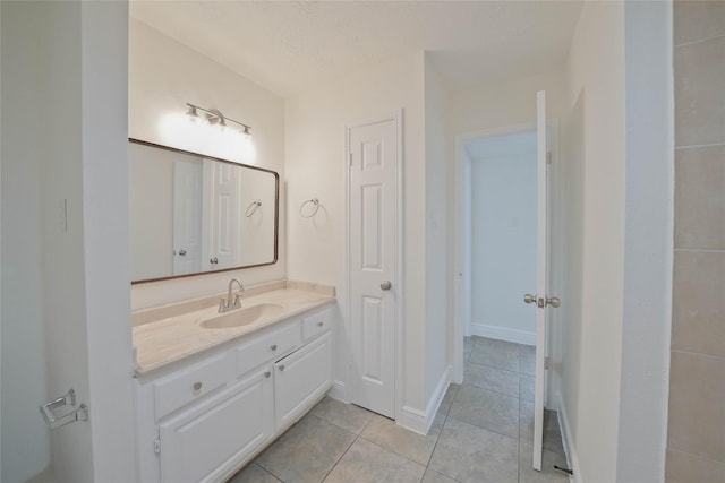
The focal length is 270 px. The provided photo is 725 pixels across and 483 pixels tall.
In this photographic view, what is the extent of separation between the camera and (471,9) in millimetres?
1378

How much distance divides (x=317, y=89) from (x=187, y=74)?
2.94 feet

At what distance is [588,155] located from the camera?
127 centimetres

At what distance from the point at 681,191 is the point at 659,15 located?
0.50 metres

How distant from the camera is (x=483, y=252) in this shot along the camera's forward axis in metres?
3.40

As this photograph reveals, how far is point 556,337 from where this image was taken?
199 cm

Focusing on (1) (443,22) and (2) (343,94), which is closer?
(1) (443,22)

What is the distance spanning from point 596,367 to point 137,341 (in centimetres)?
202

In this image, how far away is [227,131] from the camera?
189 cm

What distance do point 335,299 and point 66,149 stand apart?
1618 millimetres

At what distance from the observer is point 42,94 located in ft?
3.63

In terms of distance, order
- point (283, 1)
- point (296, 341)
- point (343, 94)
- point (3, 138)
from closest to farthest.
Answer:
point (3, 138) → point (283, 1) → point (296, 341) → point (343, 94)

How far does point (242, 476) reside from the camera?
56.6 inches

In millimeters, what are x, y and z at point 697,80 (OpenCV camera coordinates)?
(904, -435, 719)

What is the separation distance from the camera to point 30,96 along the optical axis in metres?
1.10

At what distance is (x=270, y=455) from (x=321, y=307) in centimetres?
90

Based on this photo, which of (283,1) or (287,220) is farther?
(287,220)

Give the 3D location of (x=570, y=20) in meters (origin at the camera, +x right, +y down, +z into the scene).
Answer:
(1.13, -1.20, 1.45)

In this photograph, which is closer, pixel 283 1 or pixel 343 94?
pixel 283 1

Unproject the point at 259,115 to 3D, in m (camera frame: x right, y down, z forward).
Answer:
(-0.81, -1.00, 2.11)

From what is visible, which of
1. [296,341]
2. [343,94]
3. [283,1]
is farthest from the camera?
[343,94]

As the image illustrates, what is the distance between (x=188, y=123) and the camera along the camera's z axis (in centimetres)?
167

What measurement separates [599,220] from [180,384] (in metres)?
1.87
